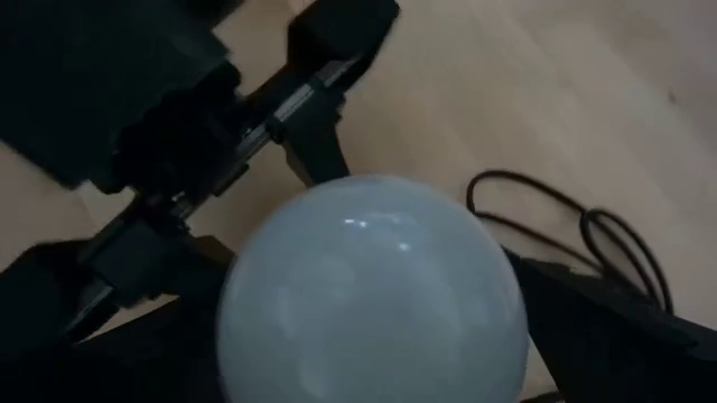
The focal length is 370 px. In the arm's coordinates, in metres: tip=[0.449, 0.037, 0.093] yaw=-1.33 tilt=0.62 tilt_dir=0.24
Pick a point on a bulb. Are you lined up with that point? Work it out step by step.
Bulb: pixel (372, 311)
Going straight down, the gripper lands at: (395, 266)
Error right in the picture ≈ -0.008 m
Error up in the picture ≈ -0.012 m
Picture right, in the arm's axes = (cos(yaw), sin(yaw)) = (cos(-1.33), sin(-1.33)) = (0.238, -0.971)
Picture up, in the arm's axes = (-sin(yaw), cos(yaw)) = (0.971, 0.238)
Move = error right * picture right + error up * picture up = -0.008 * (0.238, -0.971) + (-0.012) * (0.971, 0.238) = (-0.014, 0.005) m
Target = tip + move = (0.449, 0.037) + (-0.014, 0.005) = (0.435, 0.042) m
Distance to move = sqrt((-0.014)^2 + 0.005^2) = 0.015 m
Lined up (within 0.02 m)? 0.015 < 0.02, so yes
